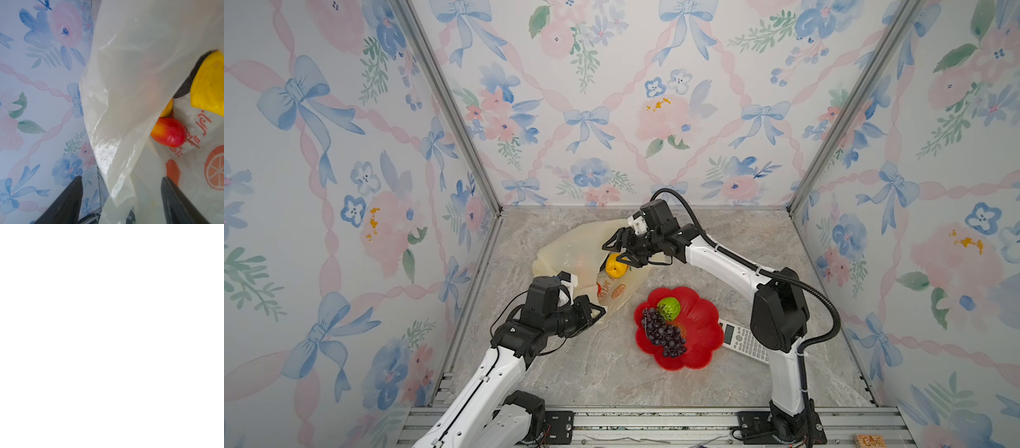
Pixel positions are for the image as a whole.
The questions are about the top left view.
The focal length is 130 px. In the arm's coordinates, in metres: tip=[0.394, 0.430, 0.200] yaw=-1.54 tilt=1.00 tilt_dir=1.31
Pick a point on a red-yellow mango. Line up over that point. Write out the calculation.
Red-yellow mango: pixel (169, 133)
Spot straight below the gripper: (216, 132)
Offset right in the image ≈ -0.053 m
Offset up in the image ≈ -0.011 m
Image right, in the arm's axes = (cos(yaw), sin(yaw)) = (cos(-1.54), sin(-1.54)) = (0.031, -1.000)
Image up, in the arm's axes = (-sin(yaw), cos(yaw)) = (1.000, 0.031)
Move = offset right × image right + offset up × image up = -0.053 × (0.031, -1.000) + (-0.011) × (1.000, 0.031) = (-0.013, 0.053) m
Target = tip + move = (0.394, 0.430) + (-0.013, 0.053) = (0.381, 0.483) m
Distance to move = √((-0.013)² + 0.053²) = 0.055 m
Lined up already (within 0.02 m)? 0.055 ≥ 0.02, so no
